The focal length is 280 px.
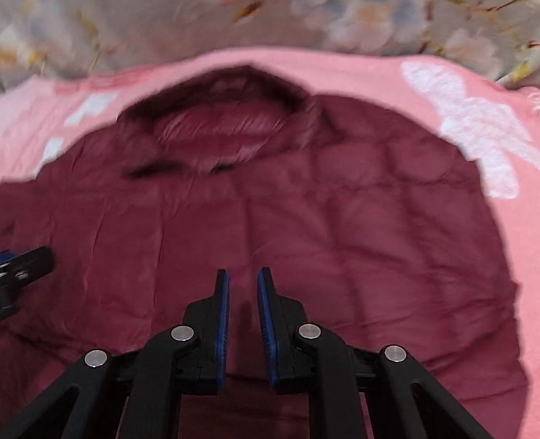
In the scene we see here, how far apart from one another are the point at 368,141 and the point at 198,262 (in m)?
0.177

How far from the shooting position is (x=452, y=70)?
0.348 m

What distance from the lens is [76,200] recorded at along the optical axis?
253 mm

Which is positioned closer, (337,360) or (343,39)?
(337,360)

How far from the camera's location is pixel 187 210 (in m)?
0.221

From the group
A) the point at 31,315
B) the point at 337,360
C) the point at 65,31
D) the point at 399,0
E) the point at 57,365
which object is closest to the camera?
the point at 337,360

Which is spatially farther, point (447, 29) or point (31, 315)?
point (447, 29)

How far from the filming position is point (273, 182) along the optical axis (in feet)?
0.718

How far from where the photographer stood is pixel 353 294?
0.165m

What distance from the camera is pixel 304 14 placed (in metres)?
0.343

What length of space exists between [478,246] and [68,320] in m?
0.310

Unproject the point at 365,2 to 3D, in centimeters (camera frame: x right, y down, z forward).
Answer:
(15.4, -31.7, 30.9)

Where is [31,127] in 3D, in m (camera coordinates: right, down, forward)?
(-0.441, -0.170, 0.362)

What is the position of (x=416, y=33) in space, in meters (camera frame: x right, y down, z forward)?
(0.249, -0.295, 0.337)

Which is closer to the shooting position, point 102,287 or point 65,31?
point 102,287

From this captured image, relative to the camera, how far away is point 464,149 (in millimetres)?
255

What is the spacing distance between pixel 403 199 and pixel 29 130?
1.928 ft

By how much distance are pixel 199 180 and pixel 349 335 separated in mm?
174

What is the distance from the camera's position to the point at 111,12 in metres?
0.315

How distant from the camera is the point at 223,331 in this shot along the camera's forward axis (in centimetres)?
8.3

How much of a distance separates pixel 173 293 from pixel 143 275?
0.032 m

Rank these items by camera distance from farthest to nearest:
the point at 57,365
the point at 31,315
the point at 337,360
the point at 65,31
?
the point at 65,31, the point at 31,315, the point at 57,365, the point at 337,360

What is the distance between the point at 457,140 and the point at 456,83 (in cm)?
16.2
